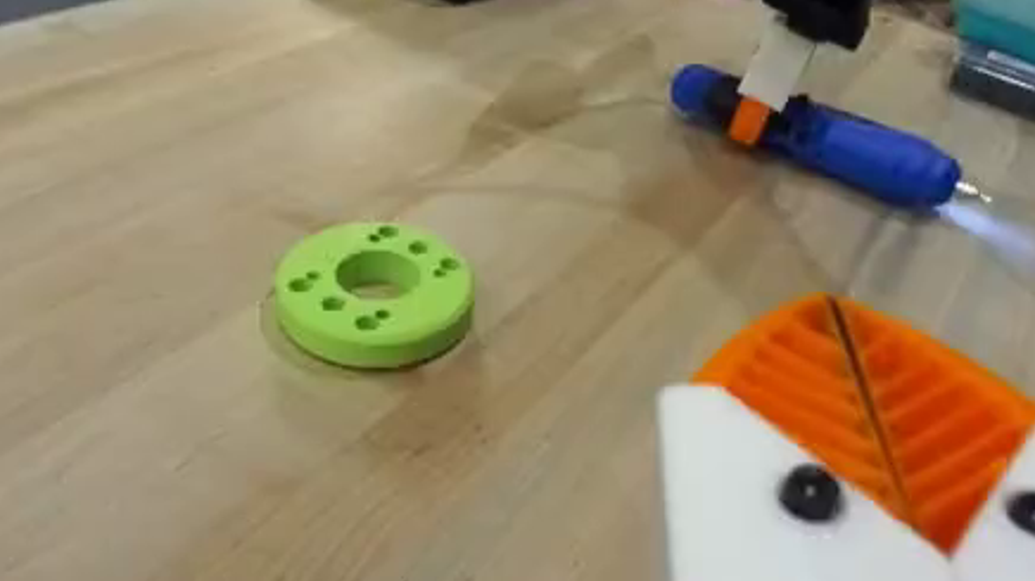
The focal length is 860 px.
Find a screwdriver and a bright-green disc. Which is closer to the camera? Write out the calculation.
Screwdriver: pixel (846, 148), depth ~ 58.0 cm
Bright-green disc: pixel (371, 281), depth ~ 42.1 cm
Comparison: 42.1 < 58.0
Closer: bright-green disc
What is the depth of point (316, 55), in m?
0.60
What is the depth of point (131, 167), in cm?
46.4
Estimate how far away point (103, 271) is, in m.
0.40
